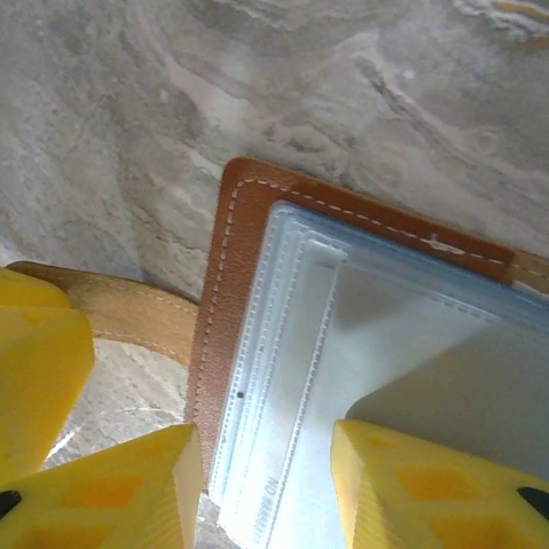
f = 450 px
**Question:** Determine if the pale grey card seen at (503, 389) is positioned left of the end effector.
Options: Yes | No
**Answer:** No

